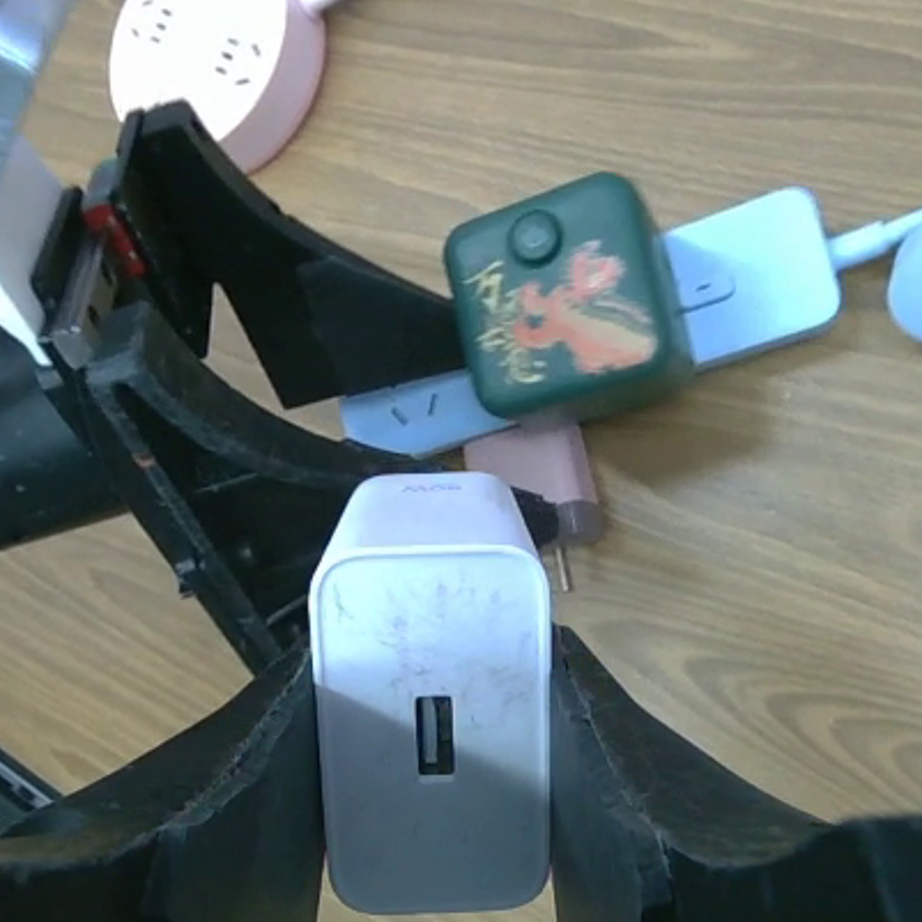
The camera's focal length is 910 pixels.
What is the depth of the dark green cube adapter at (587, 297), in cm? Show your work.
Real span ≈ 6.1 cm
Edges: (461, 333), (671, 274)
Span in pixels = sqrt((671 - 461)^2 + (333 - 274)^2) = 218 px
Depth = focal length * real span / span in pixels = 910 * 6.1 / 218 = 25.5 cm
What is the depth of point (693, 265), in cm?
29.1
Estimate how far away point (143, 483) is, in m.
0.186
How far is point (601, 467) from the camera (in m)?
0.332
